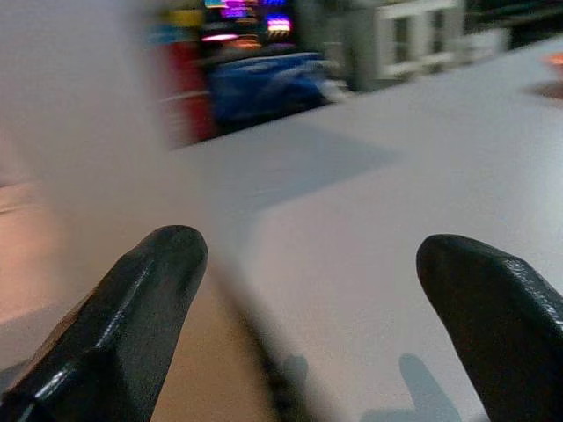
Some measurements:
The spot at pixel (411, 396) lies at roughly 20.7 cm from the camera.
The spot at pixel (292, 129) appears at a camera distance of 82.4 cm.
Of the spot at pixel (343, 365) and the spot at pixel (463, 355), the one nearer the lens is the spot at pixel (463, 355).
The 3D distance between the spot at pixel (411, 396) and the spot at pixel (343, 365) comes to 4.7 cm.
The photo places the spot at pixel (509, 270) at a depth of 7.1 cm.
